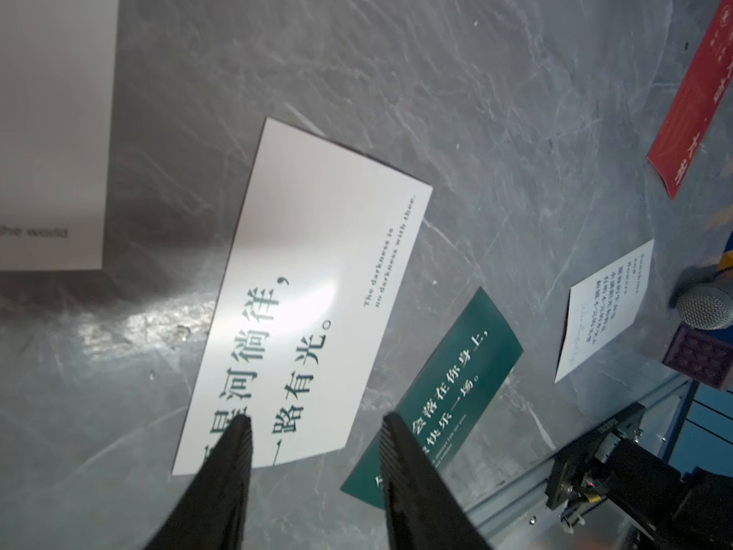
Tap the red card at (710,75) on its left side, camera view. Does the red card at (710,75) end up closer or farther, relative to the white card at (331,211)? Farther
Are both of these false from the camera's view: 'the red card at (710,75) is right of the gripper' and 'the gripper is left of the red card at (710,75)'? No
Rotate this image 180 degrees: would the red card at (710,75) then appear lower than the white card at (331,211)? Yes
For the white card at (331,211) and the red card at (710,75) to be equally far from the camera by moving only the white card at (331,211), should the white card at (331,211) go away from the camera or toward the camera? Away from the camera
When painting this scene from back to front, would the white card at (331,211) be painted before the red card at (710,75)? No
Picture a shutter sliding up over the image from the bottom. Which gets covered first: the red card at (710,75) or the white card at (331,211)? The white card
